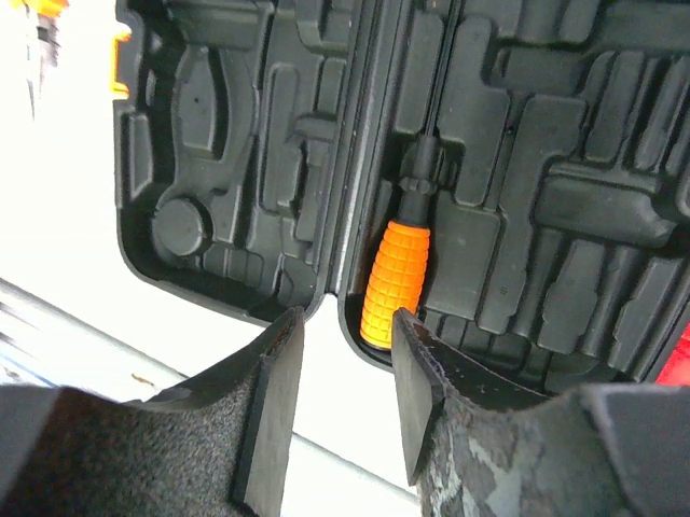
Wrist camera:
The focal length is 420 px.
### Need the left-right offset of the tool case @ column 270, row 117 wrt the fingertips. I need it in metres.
0.044 metres to the left

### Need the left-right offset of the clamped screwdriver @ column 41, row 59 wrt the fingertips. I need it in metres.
0.217 metres to the left

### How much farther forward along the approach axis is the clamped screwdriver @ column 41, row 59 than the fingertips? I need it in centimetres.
approximately 21.6 centimetres

